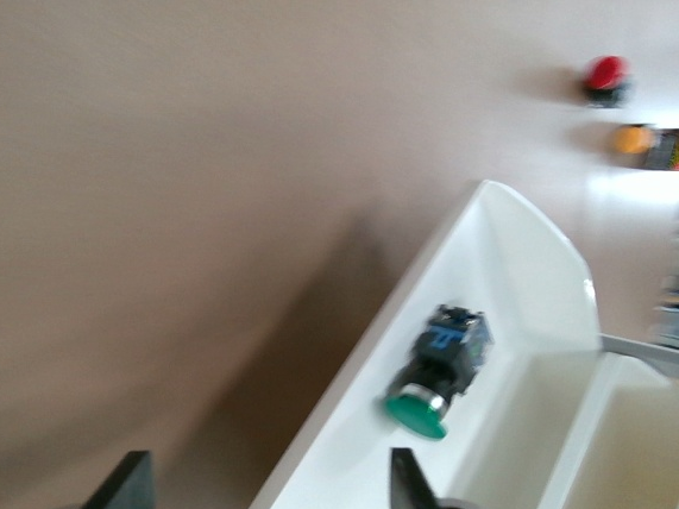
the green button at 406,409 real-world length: 0.04 metres
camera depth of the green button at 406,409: 0.27 metres
